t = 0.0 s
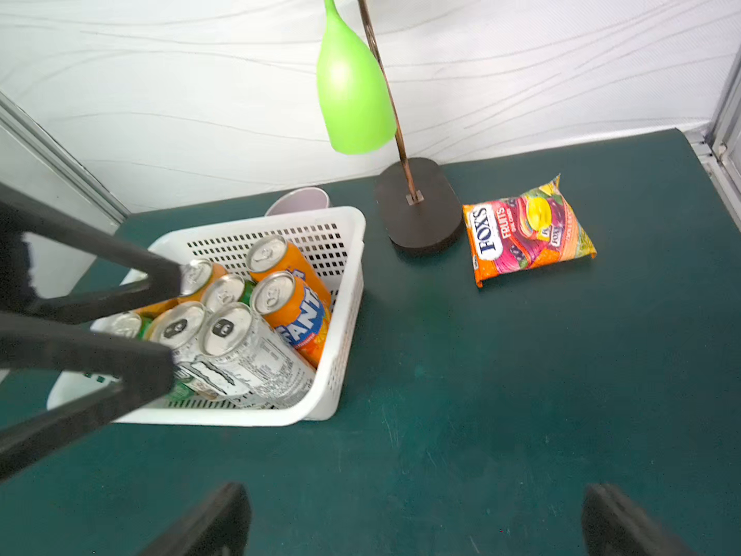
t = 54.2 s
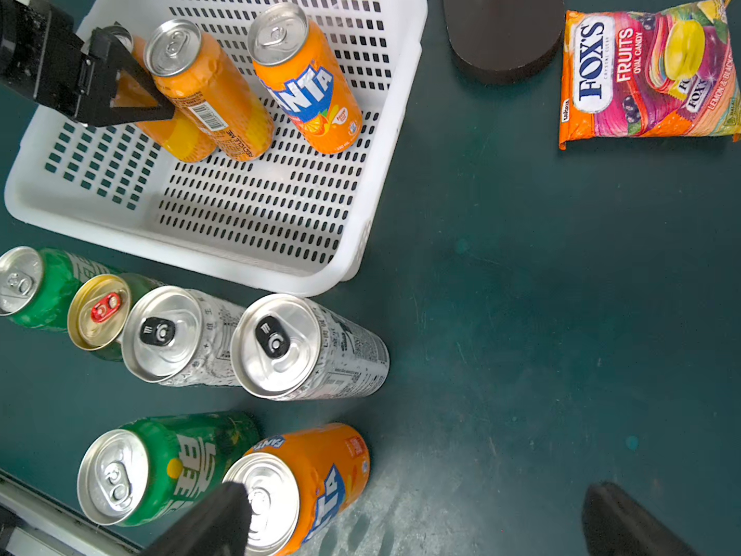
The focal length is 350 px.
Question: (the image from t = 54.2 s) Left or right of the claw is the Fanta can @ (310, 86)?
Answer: left

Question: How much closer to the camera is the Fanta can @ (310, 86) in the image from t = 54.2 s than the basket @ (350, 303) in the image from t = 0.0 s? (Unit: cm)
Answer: 7.3 cm

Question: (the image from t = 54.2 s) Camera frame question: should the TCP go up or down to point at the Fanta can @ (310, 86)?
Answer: up

